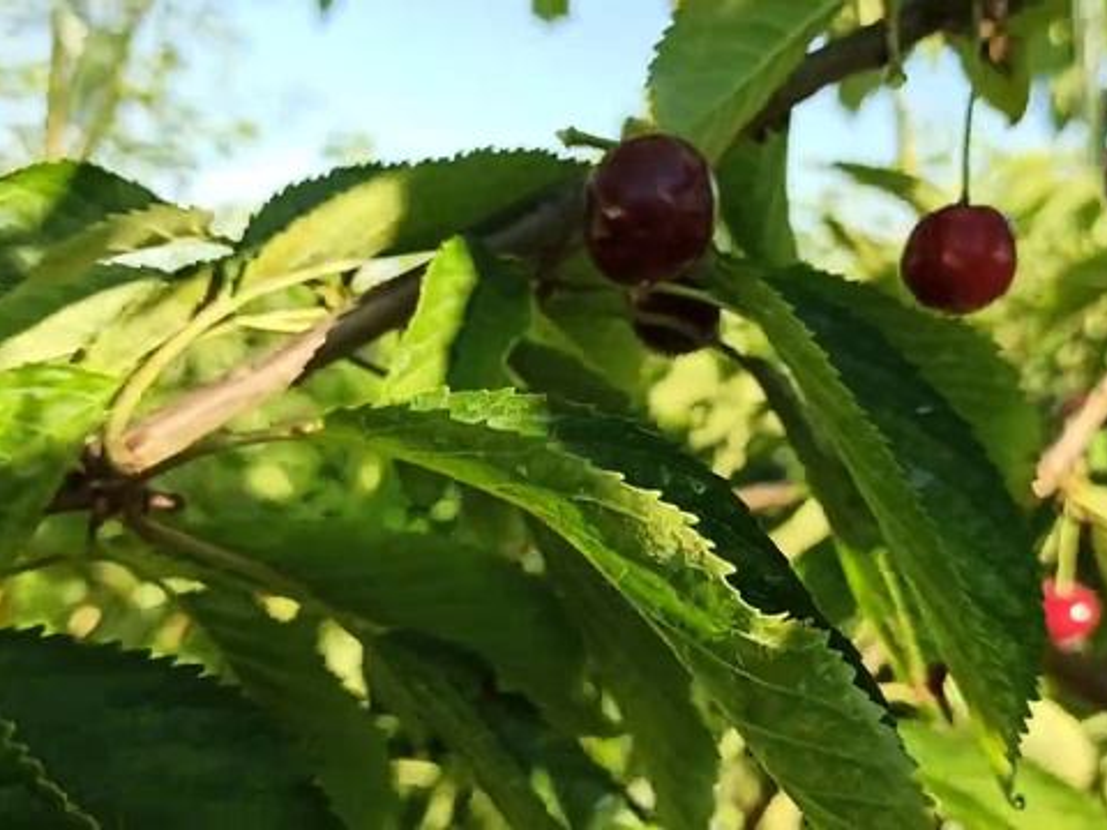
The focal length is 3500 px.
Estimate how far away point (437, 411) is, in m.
0.395
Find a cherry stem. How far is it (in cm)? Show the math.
Position in the image: (967, 148)
Endpoints: (965, 204), (972, 88)
Size in pixels = √((972 − 965)² + (204 − 88)²) = 116 px
Physical size ≈ 1.9 cm
Depth = focal length × physical size ÷ size in pixels = 3500 × 1.9 ÷ 116 = 57.3 cm
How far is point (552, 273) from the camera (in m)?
0.475
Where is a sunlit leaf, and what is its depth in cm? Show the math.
Position in the image: (916, 489)
Endpoints: (792, 273), (1032, 697)
Size in pixels = √((1032 − 792)² + (697 − 273)²) = 487 px
Physical size ≈ 5.9 cm
Depth = focal length × physical size ÷ size in pixels = 3500 × 5.9 ÷ 487 = 42.4 cm
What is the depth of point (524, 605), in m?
0.476
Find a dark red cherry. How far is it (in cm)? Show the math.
Position in the image: (649, 210)
Endpoints: (626, 284), (672, 137)
Size in pixels = √((672 − 626)² + (284 − 137)²) = 154 px
Physical size ≈ 2.0 cm
Depth = focal length × physical size ÷ size in pixels = 3500 × 2.0 ÷ 154 = 45.5 cm
